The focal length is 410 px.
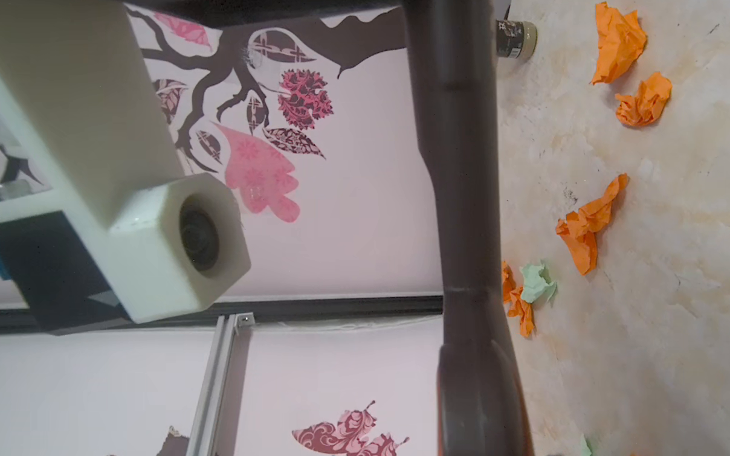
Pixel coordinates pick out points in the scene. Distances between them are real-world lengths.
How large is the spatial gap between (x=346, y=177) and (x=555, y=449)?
50.7 centimetres

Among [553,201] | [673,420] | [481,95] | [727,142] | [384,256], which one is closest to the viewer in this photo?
[481,95]

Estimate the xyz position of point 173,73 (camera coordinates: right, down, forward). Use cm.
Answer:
(-25.8, -19.9, 64.3)

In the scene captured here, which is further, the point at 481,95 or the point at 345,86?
the point at 345,86

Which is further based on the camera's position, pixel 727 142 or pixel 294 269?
pixel 294 269

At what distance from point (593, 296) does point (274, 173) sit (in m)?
0.536

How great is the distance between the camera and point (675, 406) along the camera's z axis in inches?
9.76

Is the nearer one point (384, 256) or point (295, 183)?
point (295, 183)

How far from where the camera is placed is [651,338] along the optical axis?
27.2 centimetres

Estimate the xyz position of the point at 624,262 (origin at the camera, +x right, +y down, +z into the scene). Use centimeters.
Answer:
(21.7, 2.6, 30.5)

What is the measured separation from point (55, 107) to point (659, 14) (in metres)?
0.357

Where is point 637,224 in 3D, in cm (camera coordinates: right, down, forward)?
(21.9, -0.4, 29.1)

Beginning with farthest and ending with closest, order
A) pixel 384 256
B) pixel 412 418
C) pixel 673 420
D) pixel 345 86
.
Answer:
pixel 384 256
pixel 412 418
pixel 345 86
pixel 673 420

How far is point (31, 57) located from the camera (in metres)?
0.102

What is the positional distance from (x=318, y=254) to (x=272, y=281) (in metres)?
0.107

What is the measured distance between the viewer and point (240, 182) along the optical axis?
72.6cm

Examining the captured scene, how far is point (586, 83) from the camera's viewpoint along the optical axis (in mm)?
364

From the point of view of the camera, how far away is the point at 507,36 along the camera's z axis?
456 millimetres

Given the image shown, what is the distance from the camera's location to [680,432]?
0.244 metres

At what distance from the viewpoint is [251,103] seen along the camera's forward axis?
2.176 feet

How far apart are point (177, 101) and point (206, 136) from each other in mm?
55

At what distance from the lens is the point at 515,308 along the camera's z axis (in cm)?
46.1

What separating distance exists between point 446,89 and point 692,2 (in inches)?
11.14
